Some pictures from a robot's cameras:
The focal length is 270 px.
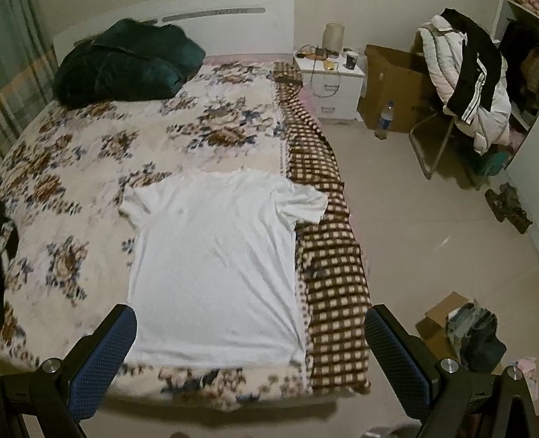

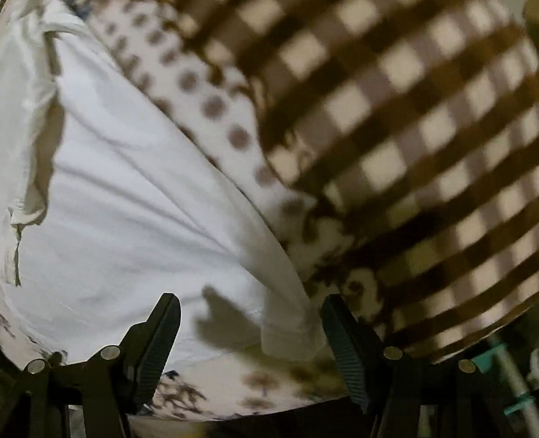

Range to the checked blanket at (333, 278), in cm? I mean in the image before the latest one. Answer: 66.4
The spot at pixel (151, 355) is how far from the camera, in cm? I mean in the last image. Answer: 7.2
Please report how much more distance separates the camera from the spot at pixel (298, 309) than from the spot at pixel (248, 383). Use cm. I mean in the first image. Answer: 8.3
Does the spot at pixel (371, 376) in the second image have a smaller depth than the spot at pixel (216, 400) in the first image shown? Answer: yes
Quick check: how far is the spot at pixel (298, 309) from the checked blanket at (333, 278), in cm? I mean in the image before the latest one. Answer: 12.4
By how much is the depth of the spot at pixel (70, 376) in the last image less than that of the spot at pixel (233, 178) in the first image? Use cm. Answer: 79.5
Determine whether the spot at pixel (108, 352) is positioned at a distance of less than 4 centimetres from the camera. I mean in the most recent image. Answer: no
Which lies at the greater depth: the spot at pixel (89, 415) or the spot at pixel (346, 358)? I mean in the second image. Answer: spot at pixel (346, 358)
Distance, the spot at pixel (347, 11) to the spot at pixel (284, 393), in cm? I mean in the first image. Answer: 210.0
